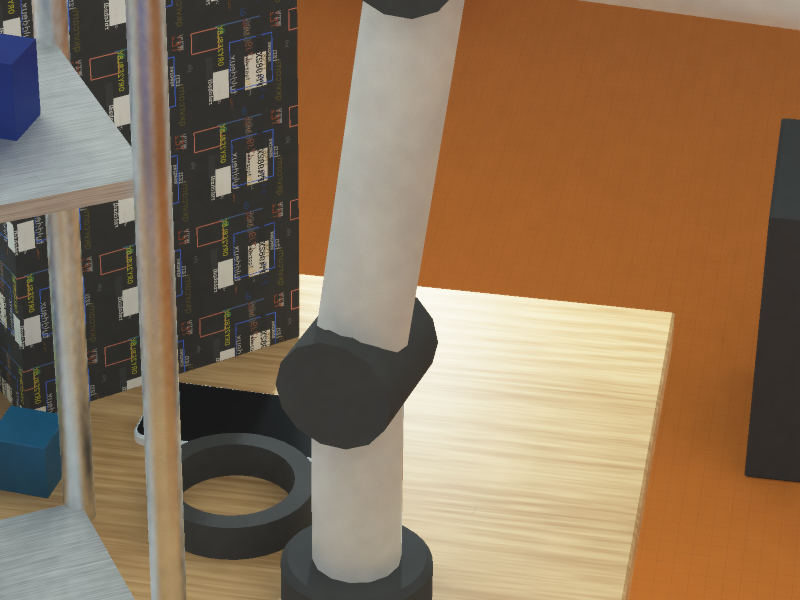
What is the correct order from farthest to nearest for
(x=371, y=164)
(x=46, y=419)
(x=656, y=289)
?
(x=656, y=289), (x=46, y=419), (x=371, y=164)

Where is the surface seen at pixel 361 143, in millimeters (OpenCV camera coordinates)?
(-20, -82, 1446)

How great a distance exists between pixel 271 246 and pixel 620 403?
0.837ft

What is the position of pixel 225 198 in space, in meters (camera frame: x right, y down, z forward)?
(-0.114, -0.066, 1.800)

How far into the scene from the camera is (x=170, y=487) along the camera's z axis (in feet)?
4.909

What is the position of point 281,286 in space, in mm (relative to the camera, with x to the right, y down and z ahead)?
(-80, -9, 1860)

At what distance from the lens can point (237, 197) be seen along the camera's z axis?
180.5 cm

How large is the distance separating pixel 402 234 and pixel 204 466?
0.325m

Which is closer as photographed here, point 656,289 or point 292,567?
point 292,567

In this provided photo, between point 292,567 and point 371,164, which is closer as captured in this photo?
point 371,164

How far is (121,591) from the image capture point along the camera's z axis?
1.629 metres

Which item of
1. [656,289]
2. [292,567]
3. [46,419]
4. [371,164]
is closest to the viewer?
[371,164]

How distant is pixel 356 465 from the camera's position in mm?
1555

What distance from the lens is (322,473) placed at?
1.569 meters

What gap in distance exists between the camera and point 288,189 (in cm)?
182.4

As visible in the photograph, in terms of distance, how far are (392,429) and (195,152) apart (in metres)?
0.302

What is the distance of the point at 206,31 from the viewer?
68.11 inches

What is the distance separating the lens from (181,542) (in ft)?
4.990

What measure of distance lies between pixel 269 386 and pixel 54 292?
0.841 feet

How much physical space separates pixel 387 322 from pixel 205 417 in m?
0.316

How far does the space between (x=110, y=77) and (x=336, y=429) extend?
0.310m

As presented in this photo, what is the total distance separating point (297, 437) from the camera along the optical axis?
177.2 centimetres
